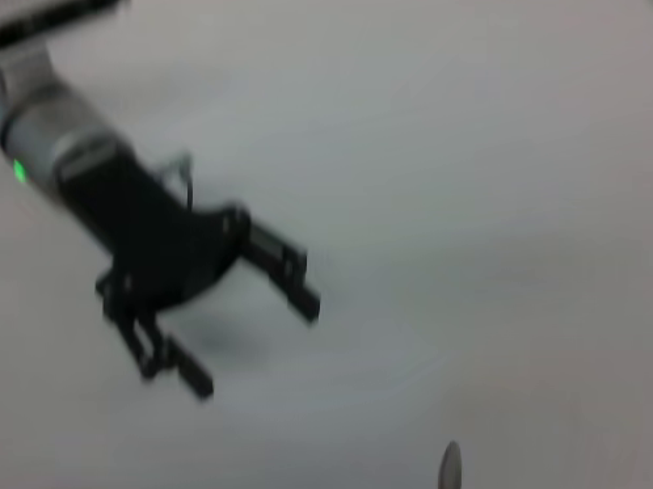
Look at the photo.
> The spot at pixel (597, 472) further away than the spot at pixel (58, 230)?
No
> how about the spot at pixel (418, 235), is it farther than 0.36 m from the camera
Yes
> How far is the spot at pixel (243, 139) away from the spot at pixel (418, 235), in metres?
0.153 m
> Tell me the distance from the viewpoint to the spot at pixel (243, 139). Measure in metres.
0.580 m
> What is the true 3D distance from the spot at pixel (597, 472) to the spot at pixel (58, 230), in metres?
0.362 m
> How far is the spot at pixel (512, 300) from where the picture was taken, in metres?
0.488 m
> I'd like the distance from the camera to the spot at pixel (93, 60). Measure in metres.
0.638 m
